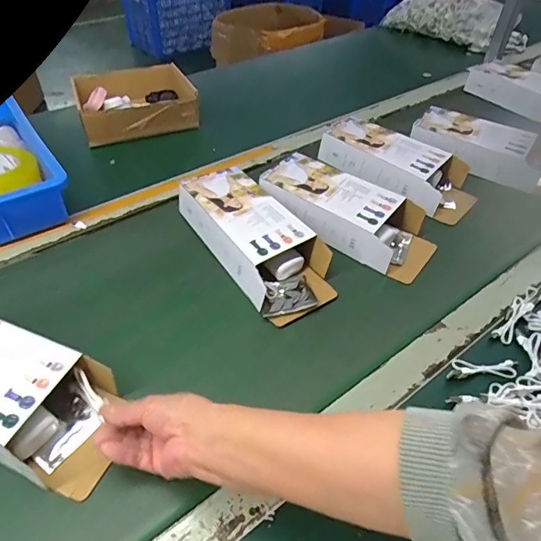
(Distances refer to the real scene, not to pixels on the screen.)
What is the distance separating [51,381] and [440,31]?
4.204ft

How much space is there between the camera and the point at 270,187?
2.059 ft

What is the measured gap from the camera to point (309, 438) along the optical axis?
30.9 centimetres

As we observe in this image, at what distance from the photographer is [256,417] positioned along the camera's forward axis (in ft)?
1.09

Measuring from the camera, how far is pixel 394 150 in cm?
69.2

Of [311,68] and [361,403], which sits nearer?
[361,403]

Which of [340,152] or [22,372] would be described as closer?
[22,372]

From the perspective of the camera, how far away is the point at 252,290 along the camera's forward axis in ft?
1.75

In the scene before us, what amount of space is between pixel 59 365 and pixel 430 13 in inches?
49.03

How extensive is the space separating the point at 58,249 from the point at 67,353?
0.703ft

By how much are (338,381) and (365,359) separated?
0.04 metres

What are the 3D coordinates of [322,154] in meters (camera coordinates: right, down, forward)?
(0.088, -0.196, 0.748)

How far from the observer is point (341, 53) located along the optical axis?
1.27 meters

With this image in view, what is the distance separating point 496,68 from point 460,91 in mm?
84

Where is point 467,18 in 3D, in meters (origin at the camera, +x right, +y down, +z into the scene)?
(0.517, -0.661, 1.156)

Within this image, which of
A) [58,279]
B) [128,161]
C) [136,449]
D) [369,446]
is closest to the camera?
[369,446]

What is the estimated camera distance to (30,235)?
601 mm

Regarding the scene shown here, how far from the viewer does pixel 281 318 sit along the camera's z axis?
51.8cm

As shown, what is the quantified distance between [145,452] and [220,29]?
2.19 m

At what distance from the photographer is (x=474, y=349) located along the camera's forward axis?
0.49 metres

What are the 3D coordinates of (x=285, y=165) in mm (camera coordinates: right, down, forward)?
(22, -156, 656)

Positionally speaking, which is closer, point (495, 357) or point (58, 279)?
point (495, 357)

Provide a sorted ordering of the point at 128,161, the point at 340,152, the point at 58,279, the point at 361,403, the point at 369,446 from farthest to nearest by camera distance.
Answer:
the point at 128,161 > the point at 340,152 > the point at 58,279 > the point at 361,403 > the point at 369,446
